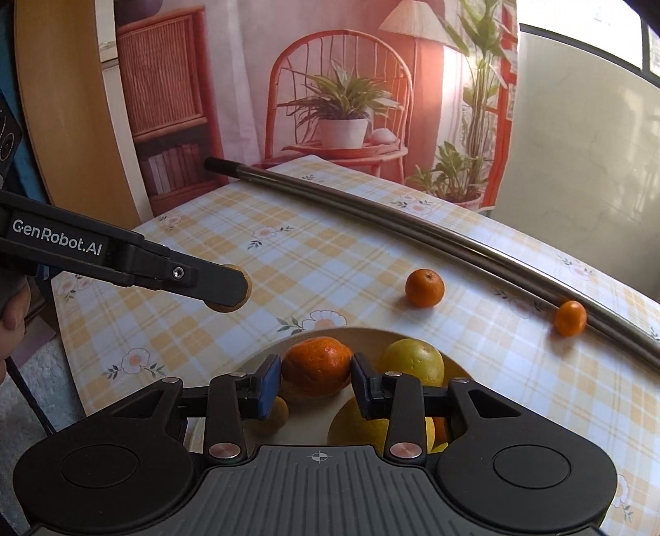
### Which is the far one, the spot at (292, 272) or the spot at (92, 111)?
The farther one is the spot at (92, 111).

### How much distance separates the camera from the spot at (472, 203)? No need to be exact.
I'd say 1032 mm.

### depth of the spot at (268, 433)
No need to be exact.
Its depth is about 185 mm.

